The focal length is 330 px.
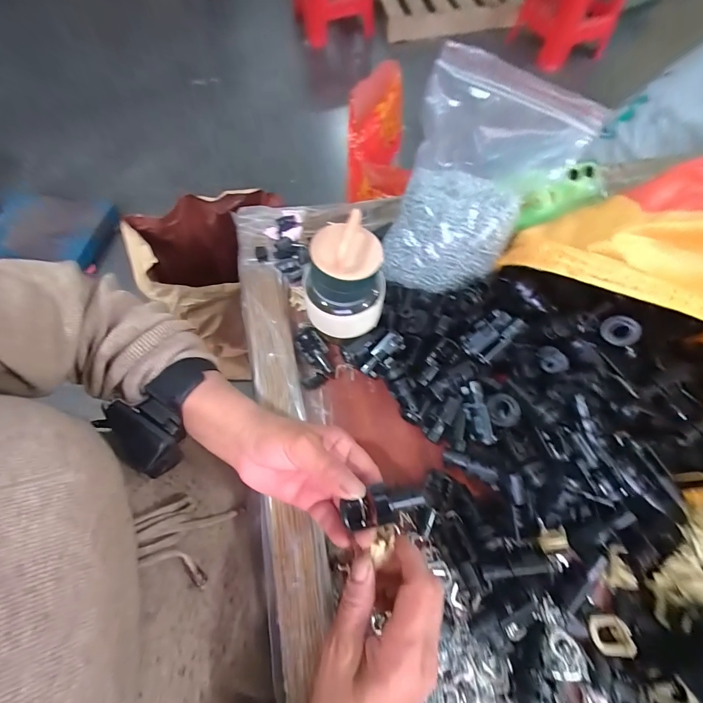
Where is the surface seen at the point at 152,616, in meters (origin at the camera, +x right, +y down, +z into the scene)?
(-0.129, 0.171, 0.216)

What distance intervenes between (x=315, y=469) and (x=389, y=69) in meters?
0.72

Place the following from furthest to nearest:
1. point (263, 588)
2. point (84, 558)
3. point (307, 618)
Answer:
1. point (263, 588)
2. point (307, 618)
3. point (84, 558)

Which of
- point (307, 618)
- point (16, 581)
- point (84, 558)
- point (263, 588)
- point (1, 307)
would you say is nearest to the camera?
point (16, 581)

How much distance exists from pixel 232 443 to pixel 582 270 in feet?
1.01

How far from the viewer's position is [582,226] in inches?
13.40

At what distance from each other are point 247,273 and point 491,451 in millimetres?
316

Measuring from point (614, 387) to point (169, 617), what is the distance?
16.07 inches

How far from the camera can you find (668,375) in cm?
31.1

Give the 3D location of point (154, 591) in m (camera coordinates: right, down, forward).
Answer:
(-0.132, 0.160, 0.223)

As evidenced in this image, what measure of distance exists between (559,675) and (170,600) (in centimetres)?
29.2

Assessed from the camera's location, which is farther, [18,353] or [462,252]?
[462,252]

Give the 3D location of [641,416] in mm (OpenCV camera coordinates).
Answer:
(261, 58, 300)

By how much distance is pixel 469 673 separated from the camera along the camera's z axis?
0.25m

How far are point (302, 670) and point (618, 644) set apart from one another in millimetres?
236

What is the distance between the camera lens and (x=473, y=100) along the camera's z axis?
11.36 inches

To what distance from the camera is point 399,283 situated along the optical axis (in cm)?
36.4

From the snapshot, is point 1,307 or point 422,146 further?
point 422,146

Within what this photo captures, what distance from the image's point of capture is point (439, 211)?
0.32m

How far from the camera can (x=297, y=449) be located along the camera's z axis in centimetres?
22.9

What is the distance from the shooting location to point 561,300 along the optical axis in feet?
1.07

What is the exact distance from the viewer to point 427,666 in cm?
18.7
